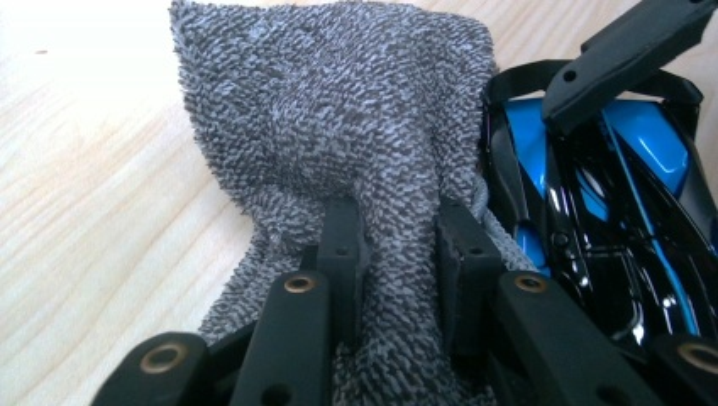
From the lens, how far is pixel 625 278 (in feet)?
0.309

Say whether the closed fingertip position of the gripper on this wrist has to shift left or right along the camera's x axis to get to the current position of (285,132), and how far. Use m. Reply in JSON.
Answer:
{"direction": "left", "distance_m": 0.027}

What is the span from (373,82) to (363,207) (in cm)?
2.9

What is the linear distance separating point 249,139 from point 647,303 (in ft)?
0.345

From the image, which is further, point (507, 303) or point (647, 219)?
point (647, 219)

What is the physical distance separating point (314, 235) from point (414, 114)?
0.125ft

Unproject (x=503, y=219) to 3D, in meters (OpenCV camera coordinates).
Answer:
(0.036, 0.004, 0.092)

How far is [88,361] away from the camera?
10.7 cm

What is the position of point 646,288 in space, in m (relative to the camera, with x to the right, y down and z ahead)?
(0.073, 0.022, 0.093)

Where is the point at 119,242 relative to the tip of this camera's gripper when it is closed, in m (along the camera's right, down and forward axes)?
(-0.089, 0.006, 0.008)

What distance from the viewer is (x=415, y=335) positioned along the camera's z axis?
0.241ft

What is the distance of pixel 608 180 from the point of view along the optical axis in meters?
0.105

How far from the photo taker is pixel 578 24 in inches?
6.77

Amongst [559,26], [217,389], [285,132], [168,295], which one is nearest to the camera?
[217,389]

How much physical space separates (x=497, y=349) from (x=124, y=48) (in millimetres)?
179

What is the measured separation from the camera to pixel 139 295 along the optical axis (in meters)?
0.115

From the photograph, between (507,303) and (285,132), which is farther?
(285,132)

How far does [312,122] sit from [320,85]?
0.034 ft

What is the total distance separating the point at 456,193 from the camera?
92 millimetres

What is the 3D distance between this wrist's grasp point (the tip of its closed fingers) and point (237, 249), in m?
0.051

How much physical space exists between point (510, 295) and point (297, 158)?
0.054m

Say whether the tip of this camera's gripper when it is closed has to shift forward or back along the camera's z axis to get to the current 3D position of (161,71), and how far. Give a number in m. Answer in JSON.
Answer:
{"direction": "forward", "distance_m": 0.037}

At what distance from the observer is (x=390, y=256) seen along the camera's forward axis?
7.8cm

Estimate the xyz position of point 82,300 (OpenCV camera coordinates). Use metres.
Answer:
(-0.087, 0.030, 0.114)

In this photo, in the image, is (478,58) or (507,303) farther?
(478,58)

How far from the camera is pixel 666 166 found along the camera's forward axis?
10.7 centimetres

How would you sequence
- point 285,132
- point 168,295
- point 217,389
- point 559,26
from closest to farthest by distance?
point 217,389, point 285,132, point 168,295, point 559,26
